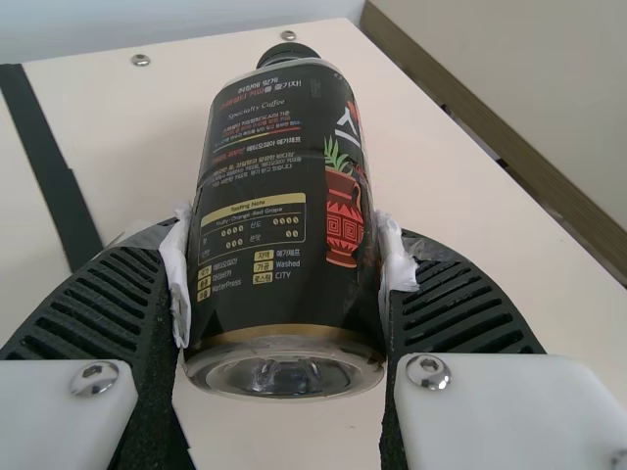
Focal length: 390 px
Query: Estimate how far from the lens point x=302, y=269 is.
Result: 91 millimetres
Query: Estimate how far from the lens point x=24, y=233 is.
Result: 209 millimetres
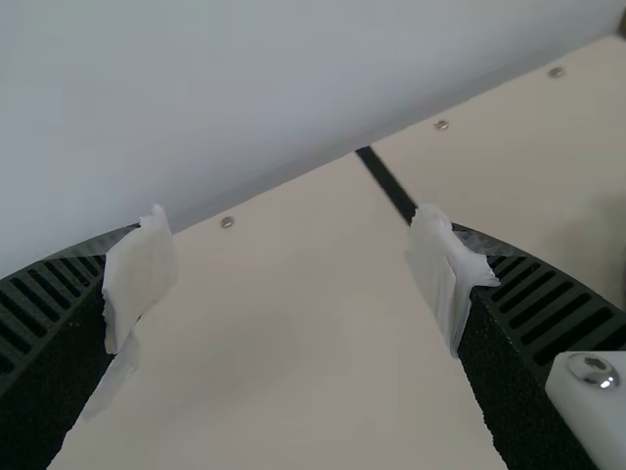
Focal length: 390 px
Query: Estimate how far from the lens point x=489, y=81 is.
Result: 473 millimetres
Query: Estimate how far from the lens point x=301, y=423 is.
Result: 276 millimetres
